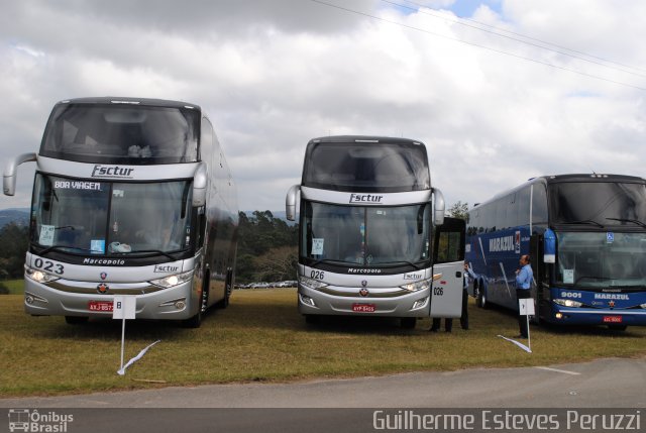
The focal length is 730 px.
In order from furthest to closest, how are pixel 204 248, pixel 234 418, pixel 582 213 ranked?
pixel 582 213
pixel 204 248
pixel 234 418

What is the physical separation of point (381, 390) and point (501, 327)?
10208 millimetres

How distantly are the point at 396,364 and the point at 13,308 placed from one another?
13.7 m

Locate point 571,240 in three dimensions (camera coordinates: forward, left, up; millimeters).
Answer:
(17625, -5970, -581)

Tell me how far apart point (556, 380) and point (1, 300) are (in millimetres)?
21536

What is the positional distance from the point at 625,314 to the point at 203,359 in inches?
417

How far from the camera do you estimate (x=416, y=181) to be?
1605 centimetres

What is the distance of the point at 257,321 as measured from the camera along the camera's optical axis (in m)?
18.4

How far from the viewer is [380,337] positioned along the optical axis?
621 inches

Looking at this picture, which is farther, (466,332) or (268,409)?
(466,332)

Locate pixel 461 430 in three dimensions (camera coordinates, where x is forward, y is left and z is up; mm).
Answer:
(7434, -1404, -2165)

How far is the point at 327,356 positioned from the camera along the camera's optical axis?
1255 centimetres

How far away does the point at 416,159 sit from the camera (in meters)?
16.3

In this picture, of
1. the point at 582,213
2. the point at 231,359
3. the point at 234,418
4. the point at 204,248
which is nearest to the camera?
the point at 234,418

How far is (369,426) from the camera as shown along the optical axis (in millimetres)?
7562

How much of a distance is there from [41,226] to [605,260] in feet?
41.4

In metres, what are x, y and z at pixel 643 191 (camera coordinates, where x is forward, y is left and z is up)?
(18.00, -7.85, 0.62)

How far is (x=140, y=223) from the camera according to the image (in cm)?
1341

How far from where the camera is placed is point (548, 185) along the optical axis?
18.2 meters

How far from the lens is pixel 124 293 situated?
43.0 feet

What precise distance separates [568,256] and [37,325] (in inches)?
485

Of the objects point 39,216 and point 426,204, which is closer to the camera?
point 39,216
